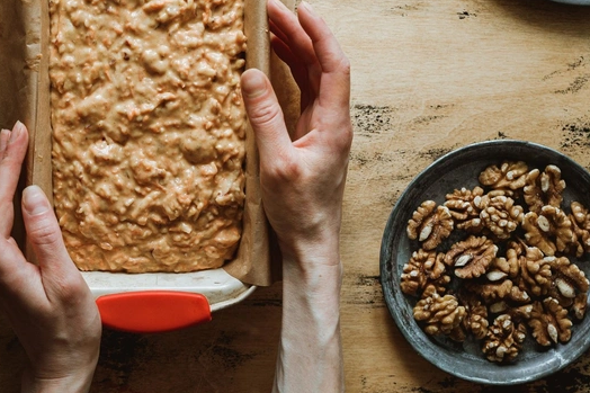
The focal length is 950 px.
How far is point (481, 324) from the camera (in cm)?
63.0
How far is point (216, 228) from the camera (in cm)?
59.0
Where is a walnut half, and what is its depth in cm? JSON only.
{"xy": [471, 257], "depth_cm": 62.9}
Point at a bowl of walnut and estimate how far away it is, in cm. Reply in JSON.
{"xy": [503, 261], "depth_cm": 63.0}
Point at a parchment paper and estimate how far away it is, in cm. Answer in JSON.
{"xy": [23, 56], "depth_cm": 57.1}
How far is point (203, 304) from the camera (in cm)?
56.2
